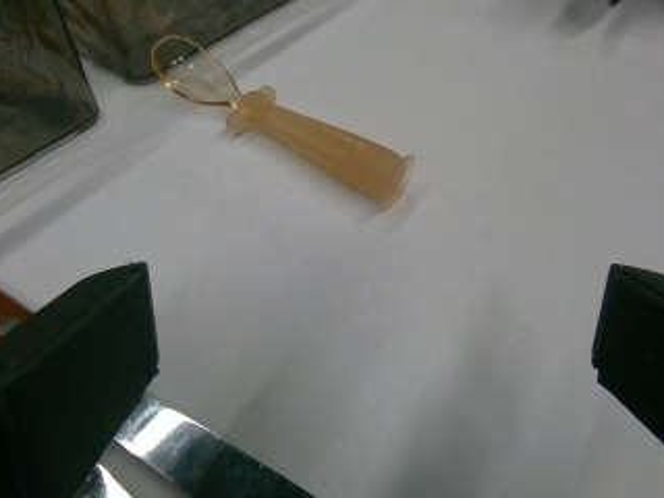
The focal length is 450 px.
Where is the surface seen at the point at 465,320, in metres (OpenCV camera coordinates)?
(0.042, 0.023, 0.143)

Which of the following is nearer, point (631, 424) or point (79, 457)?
point (79, 457)

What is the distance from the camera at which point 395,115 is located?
207 mm

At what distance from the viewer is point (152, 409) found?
0.379 ft

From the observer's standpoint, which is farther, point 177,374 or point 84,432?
point 177,374

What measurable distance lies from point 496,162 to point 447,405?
0.111m

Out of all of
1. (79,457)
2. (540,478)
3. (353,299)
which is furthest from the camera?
(353,299)

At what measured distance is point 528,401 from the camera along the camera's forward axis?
0.127 metres

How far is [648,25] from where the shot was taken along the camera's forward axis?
0.921 feet

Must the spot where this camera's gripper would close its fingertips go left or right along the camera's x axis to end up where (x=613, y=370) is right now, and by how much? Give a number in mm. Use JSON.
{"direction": "right", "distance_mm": 39}

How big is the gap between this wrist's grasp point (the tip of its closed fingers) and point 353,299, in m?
0.033

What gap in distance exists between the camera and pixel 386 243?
16.0cm

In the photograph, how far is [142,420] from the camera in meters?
0.113

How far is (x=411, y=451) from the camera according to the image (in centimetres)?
11.7

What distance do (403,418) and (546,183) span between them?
0.119 meters

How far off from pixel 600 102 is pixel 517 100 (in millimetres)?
44

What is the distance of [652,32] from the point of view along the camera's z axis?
27.6 centimetres

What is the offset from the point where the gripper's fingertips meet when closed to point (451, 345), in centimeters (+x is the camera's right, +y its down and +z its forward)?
(2.6, 2.2, 2.3)

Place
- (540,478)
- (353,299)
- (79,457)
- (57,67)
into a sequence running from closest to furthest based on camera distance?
1. (79,457)
2. (540,478)
3. (353,299)
4. (57,67)

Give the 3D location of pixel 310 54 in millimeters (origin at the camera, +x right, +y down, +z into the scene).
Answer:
(-11, -102, 235)

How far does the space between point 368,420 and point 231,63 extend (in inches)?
7.27

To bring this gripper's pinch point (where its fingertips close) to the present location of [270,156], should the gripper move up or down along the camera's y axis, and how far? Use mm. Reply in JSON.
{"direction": "up", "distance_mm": 45}

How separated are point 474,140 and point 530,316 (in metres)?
0.089

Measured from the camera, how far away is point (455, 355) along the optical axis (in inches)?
5.32

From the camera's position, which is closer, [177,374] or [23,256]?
[177,374]

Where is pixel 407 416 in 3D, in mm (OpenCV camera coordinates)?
(21, 46, 123)

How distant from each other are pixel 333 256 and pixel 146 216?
6.9 cm
